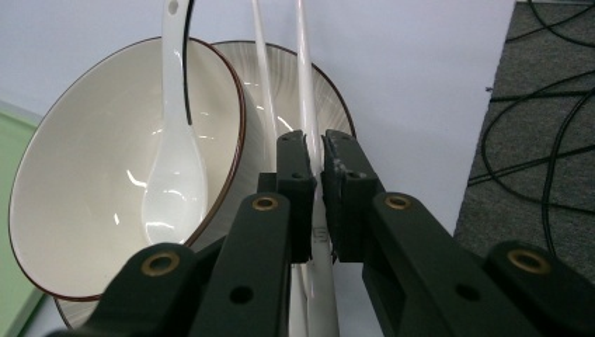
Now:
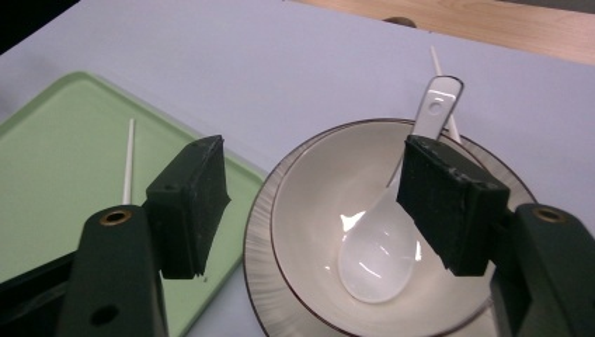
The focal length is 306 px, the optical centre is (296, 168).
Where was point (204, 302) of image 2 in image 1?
[31, 301]
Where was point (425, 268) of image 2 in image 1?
hidden
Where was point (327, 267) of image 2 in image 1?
[129, 229]
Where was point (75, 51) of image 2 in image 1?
out of view
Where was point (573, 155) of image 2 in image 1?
[413, 39]
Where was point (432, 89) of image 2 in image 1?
out of view
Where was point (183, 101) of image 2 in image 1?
[28, 89]
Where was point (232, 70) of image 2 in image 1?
[77, 42]
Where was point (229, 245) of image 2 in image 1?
hidden
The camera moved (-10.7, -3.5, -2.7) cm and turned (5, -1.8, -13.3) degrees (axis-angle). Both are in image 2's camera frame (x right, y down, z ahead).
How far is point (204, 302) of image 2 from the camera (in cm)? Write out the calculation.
In image 1: (31, 301)
Lens distortion: small
Without the rotation = (31, 301) rotated by (-5, 1.8, 13.3) degrees = (13, 264)
Disparity in x = 13 − 204 = -191 px
Pixels from centre = 13 − 296 = -283 px
Depth = (focal length × move right − pixels from centre × move ahead) / disparity = (306 × (-10.7) − (-283) × (-2.7)) / (-191) = (-3274.2 − 764.1) / (-191) = -4038.3 / (-191) = 21.1 cm
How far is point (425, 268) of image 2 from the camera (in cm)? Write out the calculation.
In image 1: hidden, so can't triangulate
Depth ≈ 17.1 cm
